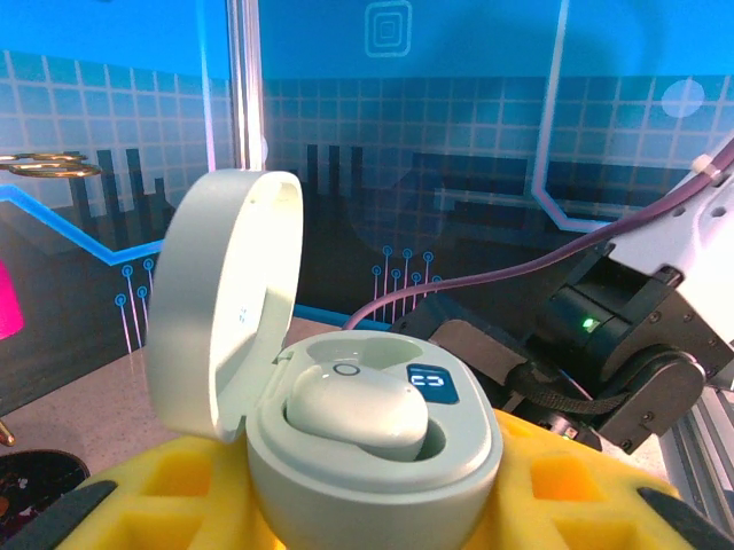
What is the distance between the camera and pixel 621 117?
580 mm

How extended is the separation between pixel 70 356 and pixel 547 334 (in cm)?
60.0

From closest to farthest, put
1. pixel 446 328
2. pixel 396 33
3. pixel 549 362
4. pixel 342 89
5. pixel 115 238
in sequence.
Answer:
pixel 446 328
pixel 549 362
pixel 115 238
pixel 396 33
pixel 342 89

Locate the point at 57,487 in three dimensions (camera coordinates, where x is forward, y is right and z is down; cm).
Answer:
(39.6, -27.7, 19.1)

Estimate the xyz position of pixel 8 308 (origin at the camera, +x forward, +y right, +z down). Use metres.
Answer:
(0.400, -0.325, 0.031)

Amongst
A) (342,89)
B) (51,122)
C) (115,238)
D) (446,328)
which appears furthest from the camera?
(342,89)

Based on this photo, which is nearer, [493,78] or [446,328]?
[446,328]

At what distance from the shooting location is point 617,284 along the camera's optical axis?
0.236 meters

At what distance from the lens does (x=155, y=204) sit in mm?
671

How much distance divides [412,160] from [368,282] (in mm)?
228

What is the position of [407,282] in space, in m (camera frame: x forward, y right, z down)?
(0.776, 0.071, 0.014)

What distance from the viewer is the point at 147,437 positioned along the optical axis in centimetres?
49.0

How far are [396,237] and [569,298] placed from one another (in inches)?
20.27

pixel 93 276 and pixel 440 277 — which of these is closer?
pixel 93 276

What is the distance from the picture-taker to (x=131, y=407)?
54.1cm

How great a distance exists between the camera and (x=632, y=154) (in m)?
0.586

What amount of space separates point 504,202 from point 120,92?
1.835 feet

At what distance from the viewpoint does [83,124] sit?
556 millimetres

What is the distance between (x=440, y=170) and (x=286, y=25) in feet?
1.161

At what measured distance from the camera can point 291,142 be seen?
79.2cm

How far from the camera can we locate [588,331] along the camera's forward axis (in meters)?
0.229

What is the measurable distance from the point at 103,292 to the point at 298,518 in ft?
2.178

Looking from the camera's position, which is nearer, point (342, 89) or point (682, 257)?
point (682, 257)
